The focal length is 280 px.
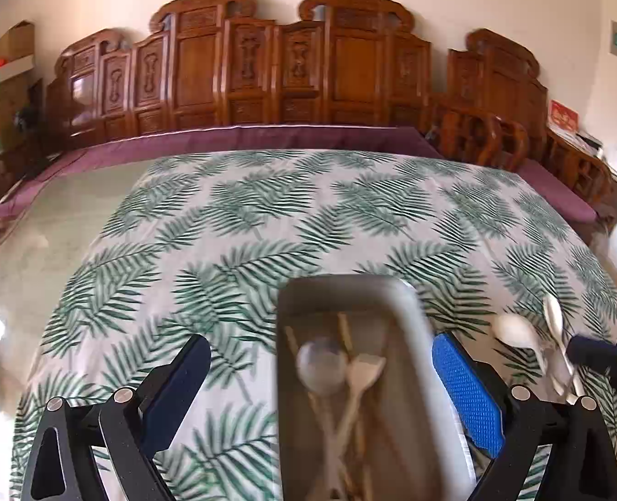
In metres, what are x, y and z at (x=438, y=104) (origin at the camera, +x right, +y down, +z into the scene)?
(0.523, -0.604, 0.954)

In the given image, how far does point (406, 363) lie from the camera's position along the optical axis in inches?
9.12

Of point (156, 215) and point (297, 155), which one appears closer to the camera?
point (156, 215)

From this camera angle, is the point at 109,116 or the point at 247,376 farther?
the point at 109,116

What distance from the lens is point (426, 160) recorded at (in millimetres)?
601

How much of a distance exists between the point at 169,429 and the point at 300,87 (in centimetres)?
123.9

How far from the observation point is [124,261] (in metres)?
0.321

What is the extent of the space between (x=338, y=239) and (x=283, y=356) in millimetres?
179

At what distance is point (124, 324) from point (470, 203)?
0.575m

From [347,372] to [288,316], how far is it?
0.251 ft

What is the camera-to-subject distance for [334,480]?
0.512 feet

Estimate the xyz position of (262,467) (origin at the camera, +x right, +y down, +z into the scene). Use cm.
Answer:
(-3.7, 16.2, 16.3)

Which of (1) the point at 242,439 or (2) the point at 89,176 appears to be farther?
(2) the point at 89,176

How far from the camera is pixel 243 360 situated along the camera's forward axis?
0.768 feet

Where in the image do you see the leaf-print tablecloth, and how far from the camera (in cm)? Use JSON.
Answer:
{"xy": [231, 229], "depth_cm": 37.4}

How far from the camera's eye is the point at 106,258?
0.323 metres

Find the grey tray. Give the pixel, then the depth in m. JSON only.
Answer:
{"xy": [410, 307], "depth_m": 0.235}

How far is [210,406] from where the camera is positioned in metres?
0.198

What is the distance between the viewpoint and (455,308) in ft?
0.925
